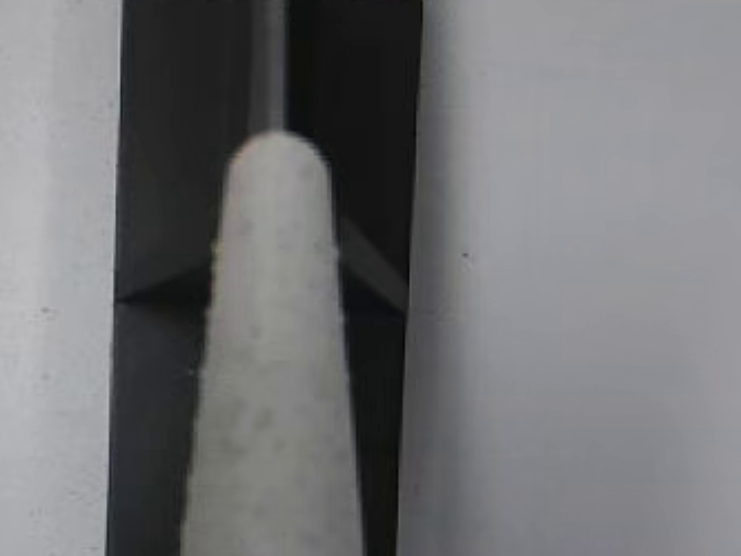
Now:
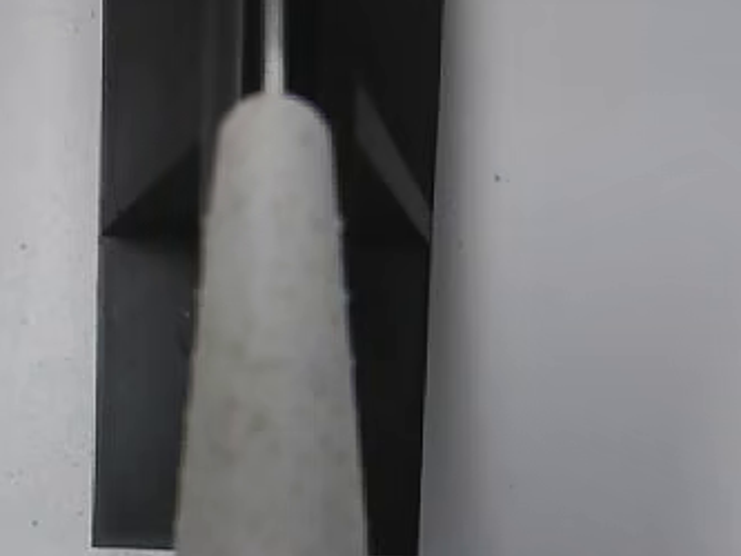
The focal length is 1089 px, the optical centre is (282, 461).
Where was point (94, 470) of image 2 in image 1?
[106, 509]
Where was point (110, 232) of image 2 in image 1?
[123, 299]
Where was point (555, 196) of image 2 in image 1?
[518, 271]
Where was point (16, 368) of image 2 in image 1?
[38, 417]
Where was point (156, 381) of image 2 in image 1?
[163, 431]
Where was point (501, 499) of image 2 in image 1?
[470, 538]
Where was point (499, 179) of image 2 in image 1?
[469, 255]
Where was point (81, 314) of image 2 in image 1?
[96, 370]
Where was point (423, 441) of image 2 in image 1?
[401, 486]
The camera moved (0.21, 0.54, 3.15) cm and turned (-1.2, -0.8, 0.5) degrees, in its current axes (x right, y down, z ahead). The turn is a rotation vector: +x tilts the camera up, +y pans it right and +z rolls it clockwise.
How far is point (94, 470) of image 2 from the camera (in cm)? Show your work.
Same point in image 1: (106, 509)
Lens distortion: small
With the camera's turn undone = (106, 509) rotated by (1.2, 0.8, -0.5) degrees = (122, 488)
Disparity in x = 122 - 94 = 28 px
Pixels from centre = 122 - 282 = -160 px
Depth = (focal length * move right - pixels from centre * move ahead) / disparity = (1089 * 0.21 - (-160) * 3.15) / 28 = (228.69 - (-504)) / 28 = 732.69 / 28 = 26.2 cm
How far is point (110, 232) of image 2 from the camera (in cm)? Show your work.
Same point in image 1: (123, 299)
Lens distortion: small
With the camera's turn undone = (123, 299) rotated by (1.2, 0.8, -0.5) degrees = (136, 277)
Disparity in y = 277 - 232 = 45 px
Pixels from centre = 277 - 461 = -184 px
Depth = (focal length * move down - pixels from centre * move ahead) / disparity = (1089 * 0.54 - (-184) * 3.15) / 45 = (588.06 - (-579.6)) / 45 = 1167.66 / 45 = 25.9 cm
